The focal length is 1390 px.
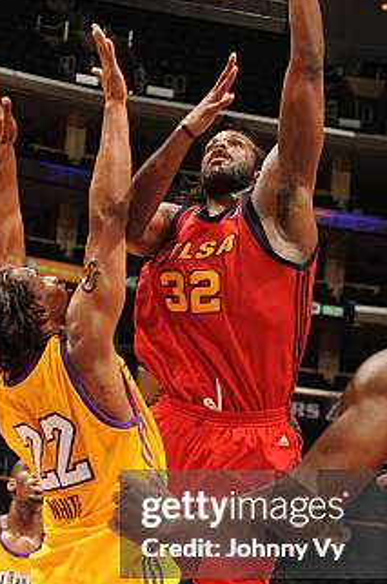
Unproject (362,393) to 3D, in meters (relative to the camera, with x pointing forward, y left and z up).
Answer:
(3.33, -0.40, -0.24)

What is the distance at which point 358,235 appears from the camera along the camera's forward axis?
1221 inches

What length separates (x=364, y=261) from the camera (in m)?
33.2

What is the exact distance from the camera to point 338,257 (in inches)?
1243

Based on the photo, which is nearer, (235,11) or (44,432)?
(44,432)

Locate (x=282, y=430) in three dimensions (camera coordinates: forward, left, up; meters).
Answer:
(5.86, -0.38, -0.58)

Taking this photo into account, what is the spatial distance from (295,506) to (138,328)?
9.07ft

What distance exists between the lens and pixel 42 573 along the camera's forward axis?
4.90m

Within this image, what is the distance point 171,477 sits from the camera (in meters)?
5.35

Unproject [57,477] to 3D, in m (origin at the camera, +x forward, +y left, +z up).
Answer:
(4.90, 0.48, -0.65)

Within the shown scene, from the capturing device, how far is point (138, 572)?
4.68 metres

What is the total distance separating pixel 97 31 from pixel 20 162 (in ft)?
73.7

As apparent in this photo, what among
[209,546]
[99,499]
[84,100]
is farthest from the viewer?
[84,100]

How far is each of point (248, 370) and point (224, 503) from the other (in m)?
2.06

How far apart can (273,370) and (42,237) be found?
25523mm

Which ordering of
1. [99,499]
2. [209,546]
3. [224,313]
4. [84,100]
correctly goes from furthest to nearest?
[84,100] → [224,313] → [99,499] → [209,546]

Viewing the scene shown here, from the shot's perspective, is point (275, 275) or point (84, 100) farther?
point (84, 100)

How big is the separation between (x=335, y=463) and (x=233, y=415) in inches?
99.3

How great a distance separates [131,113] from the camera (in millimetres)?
29168

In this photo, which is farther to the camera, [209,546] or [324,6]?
[324,6]

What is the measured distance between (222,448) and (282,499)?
2297 mm

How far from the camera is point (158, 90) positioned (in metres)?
29.0

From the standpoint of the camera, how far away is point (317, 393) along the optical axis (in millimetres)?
29578
